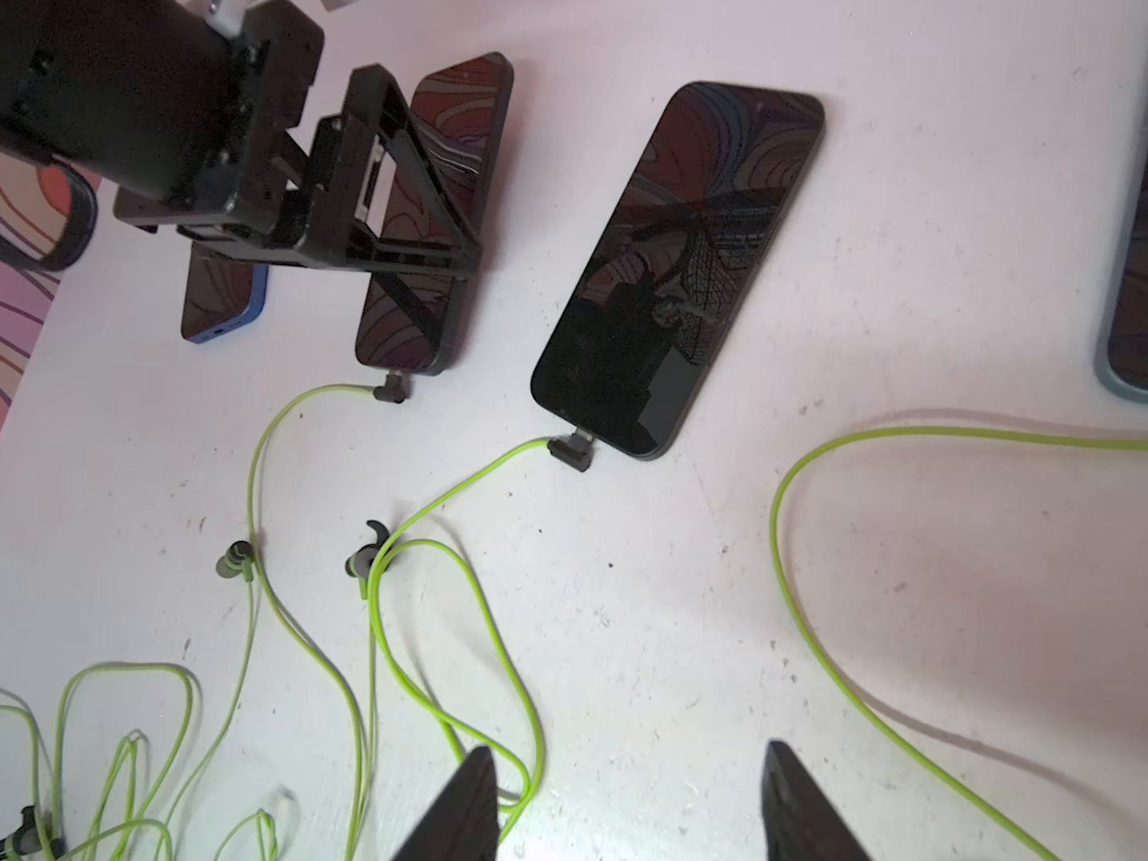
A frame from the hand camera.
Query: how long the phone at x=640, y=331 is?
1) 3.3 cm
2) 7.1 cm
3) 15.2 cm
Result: 3) 15.2 cm
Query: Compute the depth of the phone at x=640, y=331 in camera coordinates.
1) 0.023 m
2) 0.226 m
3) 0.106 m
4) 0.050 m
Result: 2) 0.226 m
